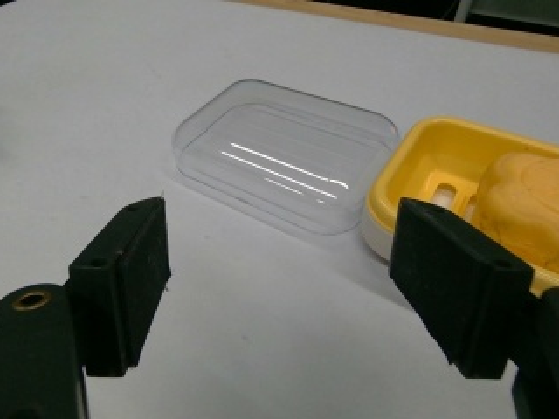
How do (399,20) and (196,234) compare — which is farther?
(399,20)

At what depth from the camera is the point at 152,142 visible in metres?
0.268

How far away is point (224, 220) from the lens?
21.7 centimetres

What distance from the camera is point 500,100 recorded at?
0.297 metres

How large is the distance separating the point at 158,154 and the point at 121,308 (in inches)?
8.14

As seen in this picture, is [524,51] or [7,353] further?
[524,51]

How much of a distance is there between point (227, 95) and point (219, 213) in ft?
0.414

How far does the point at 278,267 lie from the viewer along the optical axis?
0.641ft

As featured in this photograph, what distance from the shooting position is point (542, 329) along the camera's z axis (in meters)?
0.065

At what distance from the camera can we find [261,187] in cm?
23.5

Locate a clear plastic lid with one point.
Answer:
(285, 164)

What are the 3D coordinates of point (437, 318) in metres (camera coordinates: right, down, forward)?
(0.033, 0.023, 0.083)

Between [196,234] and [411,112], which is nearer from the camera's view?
[196,234]

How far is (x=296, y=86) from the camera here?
1.036 ft

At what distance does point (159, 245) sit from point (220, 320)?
99mm

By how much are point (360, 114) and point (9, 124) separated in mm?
276

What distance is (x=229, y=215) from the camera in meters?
0.220

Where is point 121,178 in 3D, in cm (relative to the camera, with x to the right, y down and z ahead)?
(-10.4, -2.0, 24.2)

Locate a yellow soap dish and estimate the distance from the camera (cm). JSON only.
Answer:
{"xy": [437, 171], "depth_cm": 22.8}
